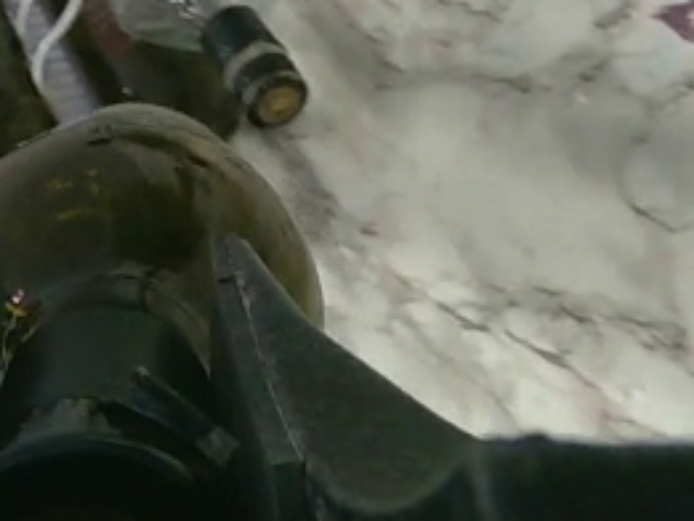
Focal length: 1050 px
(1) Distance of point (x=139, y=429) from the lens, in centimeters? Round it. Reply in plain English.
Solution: Measured from the camera, point (x=139, y=429) is 9 cm away.
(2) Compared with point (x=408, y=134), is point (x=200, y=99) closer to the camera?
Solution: No
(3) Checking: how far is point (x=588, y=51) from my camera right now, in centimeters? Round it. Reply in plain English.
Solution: Point (x=588, y=51) sits 34 cm from the camera.
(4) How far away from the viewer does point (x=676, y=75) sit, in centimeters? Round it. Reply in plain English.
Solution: Point (x=676, y=75) has a depth from the camera of 31 cm.
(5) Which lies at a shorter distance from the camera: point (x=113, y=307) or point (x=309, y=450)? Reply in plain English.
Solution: For point (x=113, y=307) versus point (x=309, y=450), closer to the camera is point (x=309, y=450).
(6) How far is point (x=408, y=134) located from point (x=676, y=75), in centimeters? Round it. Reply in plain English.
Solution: The vector from point (x=408, y=134) to point (x=676, y=75) has a length of 14 cm.
